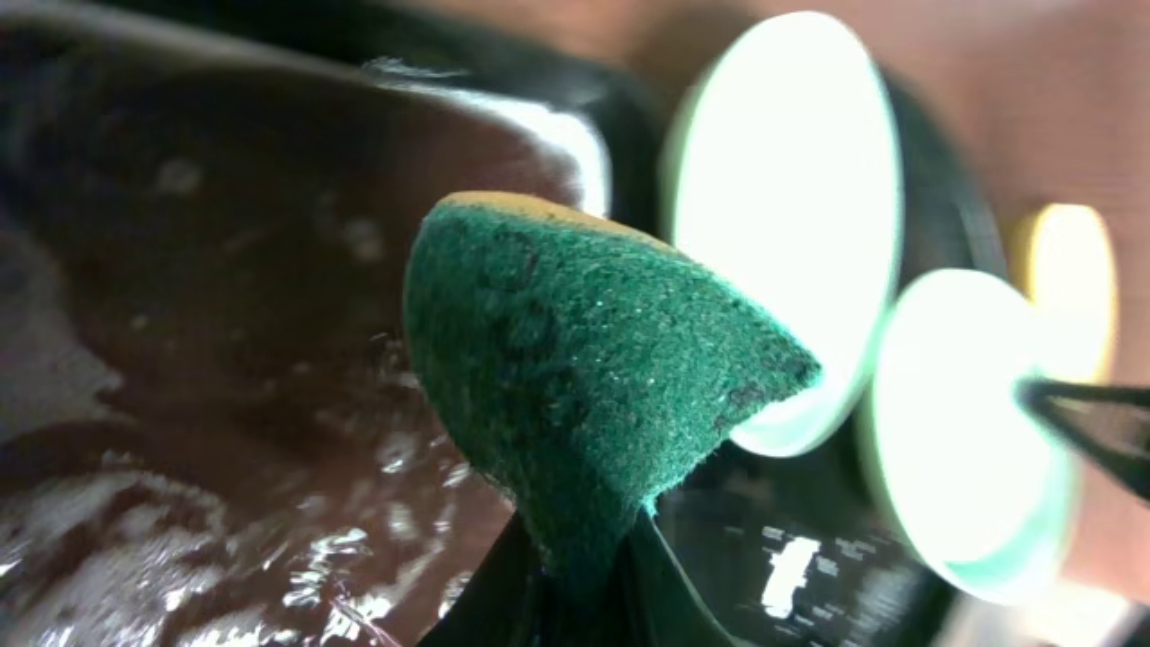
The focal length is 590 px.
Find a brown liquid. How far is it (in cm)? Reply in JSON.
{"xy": [245, 500], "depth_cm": 15.9}
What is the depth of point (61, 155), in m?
0.136
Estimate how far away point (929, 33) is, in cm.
41.1
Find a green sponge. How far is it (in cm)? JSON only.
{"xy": [597, 358], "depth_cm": 7.7}
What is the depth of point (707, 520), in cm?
26.3
